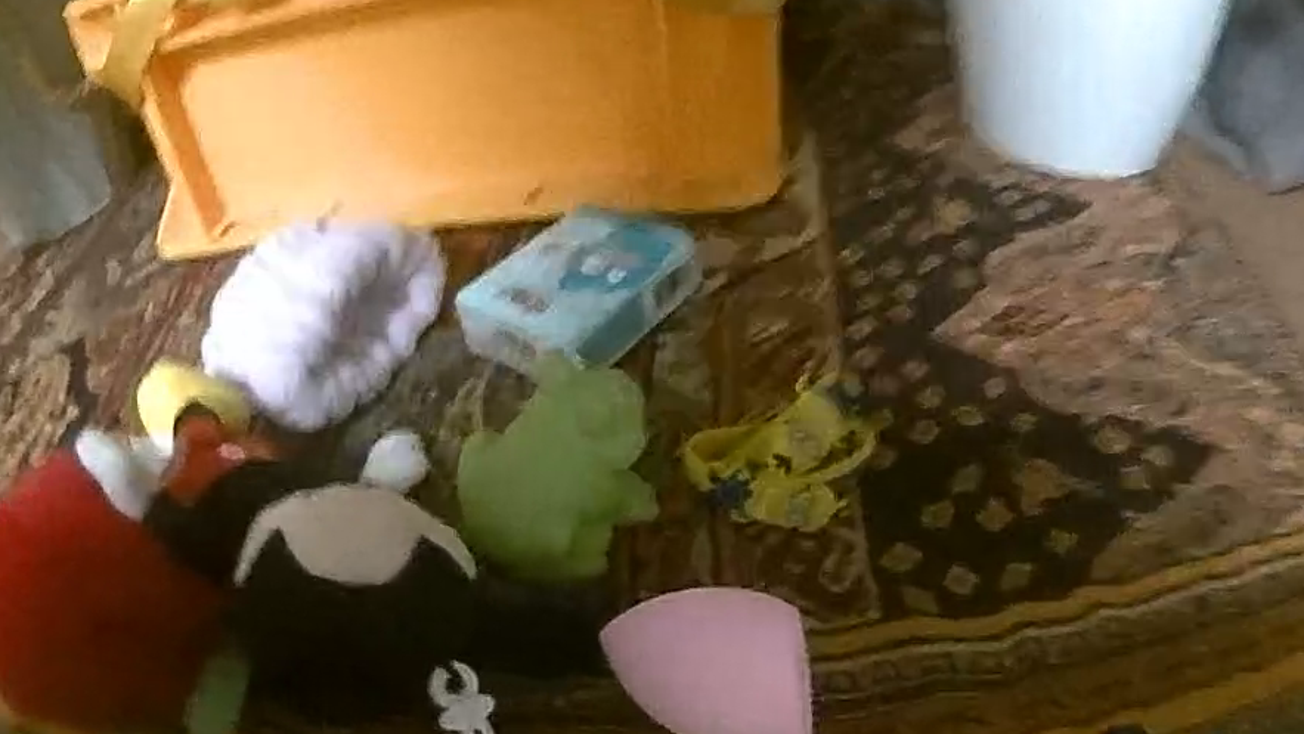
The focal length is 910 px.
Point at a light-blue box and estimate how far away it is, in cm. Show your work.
Position in the image: (579, 282)
Edge pixels: (490, 359), (677, 225)
Size in pixels = √((677 − 490)² + (359 − 225)²) = 230 px
Physical size ≈ 8.0 cm
Distance = focal length × physical size / size in pixels = 910 × 8.0 / 230 = 31.7 cm
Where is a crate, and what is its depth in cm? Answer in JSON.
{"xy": [483, 39], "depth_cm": 30.2}
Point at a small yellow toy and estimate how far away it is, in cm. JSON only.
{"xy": [786, 467], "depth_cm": 23.5}
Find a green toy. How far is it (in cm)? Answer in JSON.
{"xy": [564, 467], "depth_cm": 23.7}
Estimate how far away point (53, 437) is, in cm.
30.0
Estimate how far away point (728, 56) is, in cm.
31.7
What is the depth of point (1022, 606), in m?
0.24
